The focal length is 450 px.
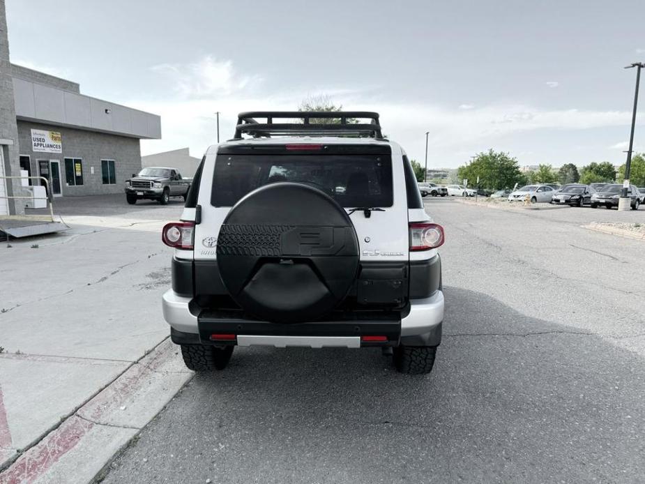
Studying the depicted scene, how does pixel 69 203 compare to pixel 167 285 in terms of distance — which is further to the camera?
pixel 69 203

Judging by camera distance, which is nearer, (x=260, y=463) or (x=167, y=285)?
(x=260, y=463)

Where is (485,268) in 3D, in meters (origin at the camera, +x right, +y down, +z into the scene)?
(3.00, 0.49, 8.23)

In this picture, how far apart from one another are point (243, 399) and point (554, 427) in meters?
2.15

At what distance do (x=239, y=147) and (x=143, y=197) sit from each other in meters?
21.6

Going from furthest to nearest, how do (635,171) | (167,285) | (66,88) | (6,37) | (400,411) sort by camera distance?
1. (635,171)
2. (66,88)
3. (6,37)
4. (167,285)
5. (400,411)

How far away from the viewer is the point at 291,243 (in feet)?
8.84

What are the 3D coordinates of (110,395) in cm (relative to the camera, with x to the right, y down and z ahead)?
(-154, 112, 325)

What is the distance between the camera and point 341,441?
278cm

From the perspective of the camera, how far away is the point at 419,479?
2420 mm

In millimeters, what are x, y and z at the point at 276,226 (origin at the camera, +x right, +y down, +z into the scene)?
(-278, -95, 2695)

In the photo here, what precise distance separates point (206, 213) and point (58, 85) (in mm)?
36750

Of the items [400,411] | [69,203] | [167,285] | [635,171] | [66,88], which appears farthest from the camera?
[635,171]

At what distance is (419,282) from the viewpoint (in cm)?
297

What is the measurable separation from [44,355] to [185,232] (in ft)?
6.51

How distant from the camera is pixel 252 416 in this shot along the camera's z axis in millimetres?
3076

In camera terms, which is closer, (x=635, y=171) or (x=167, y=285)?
(x=167, y=285)

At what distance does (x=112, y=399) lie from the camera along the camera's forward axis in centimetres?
321

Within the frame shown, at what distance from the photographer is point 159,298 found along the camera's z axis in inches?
226

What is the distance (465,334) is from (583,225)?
1476 cm

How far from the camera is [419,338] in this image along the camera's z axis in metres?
2.97

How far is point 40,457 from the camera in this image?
8.40ft

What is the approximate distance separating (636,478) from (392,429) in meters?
1.34
